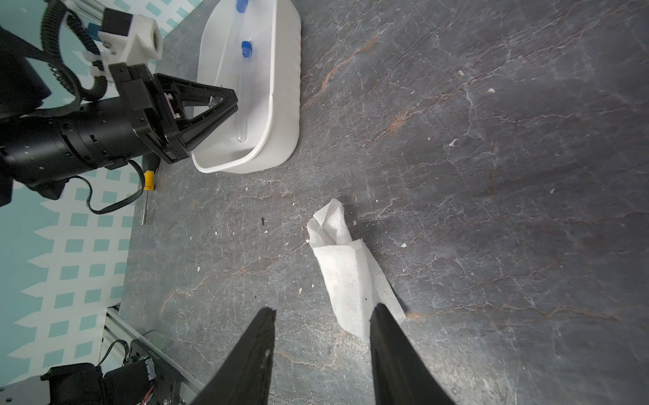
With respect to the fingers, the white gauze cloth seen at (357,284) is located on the right.
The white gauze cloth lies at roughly 0.193 m from the camera.
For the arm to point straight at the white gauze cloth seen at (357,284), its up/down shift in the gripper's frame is 0.061 m down.
